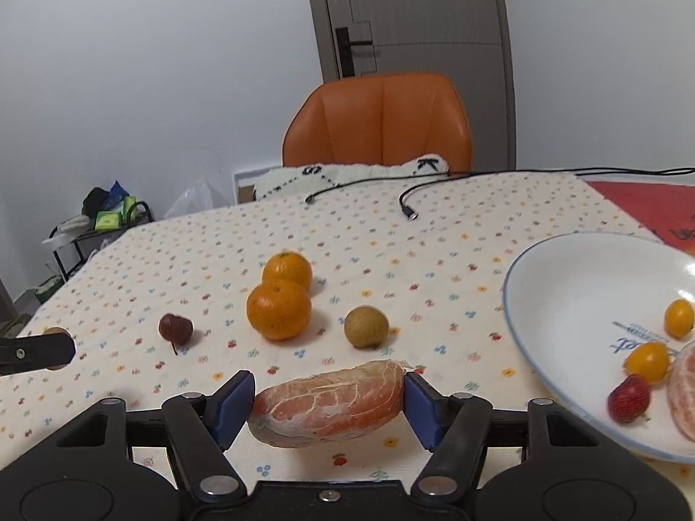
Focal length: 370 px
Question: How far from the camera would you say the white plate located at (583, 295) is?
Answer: 22.1 centimetres

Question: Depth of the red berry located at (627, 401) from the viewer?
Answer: 13.1 centimetres

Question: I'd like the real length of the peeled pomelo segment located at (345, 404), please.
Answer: 5.6 centimetres

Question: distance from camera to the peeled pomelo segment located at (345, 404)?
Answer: 12.1 centimetres

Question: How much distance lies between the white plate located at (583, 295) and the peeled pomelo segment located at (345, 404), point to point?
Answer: 20.4 centimetres

